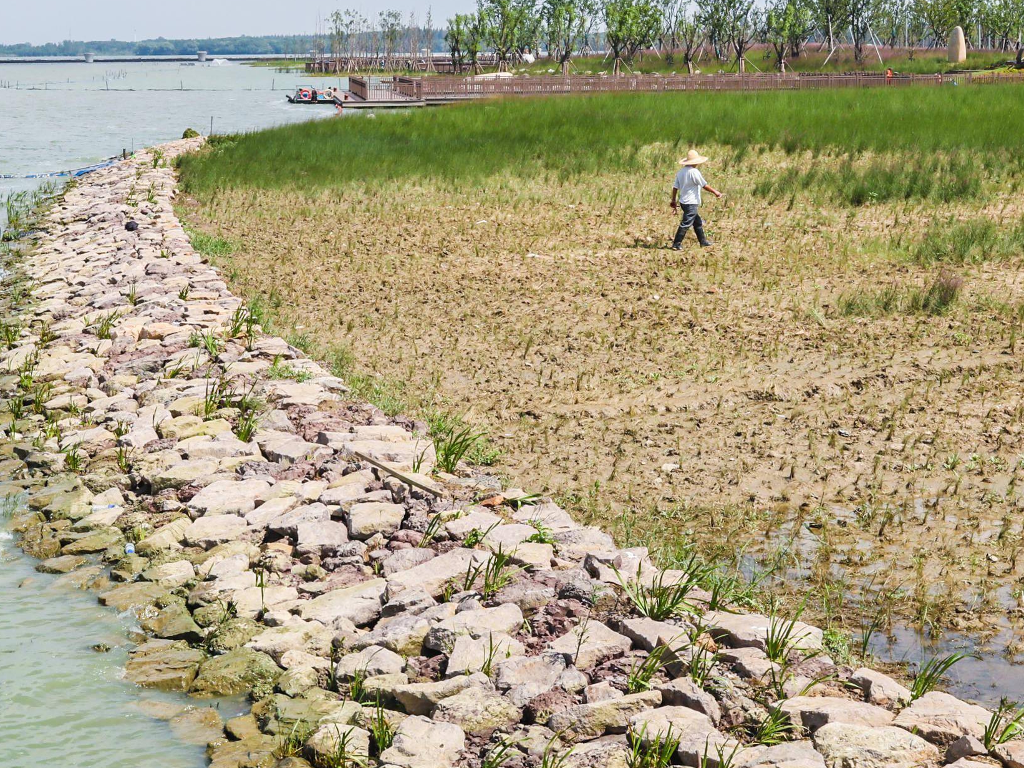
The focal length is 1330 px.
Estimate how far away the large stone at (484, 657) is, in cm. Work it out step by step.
Edge pixels: (450, 652), (523, 655)
Real size ≈ 36.7 cm
Size in pixels = √((523 - 450)² + (655 - 652)²) = 73 px
Depth = focal length × real size / size in pixels = 1330 × 36.7 / 73 = 668.6 cm
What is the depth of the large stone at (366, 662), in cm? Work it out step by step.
Edge pixels: (335, 669), (405, 659)
Real size ≈ 36.2 cm
Size in pixels = √((405 - 335)² + (669 - 659)²) = 71 px
Depth = focal length × real size / size in pixels = 1330 × 36.2 / 71 = 678.1 cm
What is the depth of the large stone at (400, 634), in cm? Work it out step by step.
Edge pixels: (370, 631), (421, 650)
Real size ≈ 28.8 cm
Size in pixels = √((421 - 370)² + (650 - 631)²) = 54 px
Depth = focal length × real size / size in pixels = 1330 × 28.8 / 54 = 709.3 cm
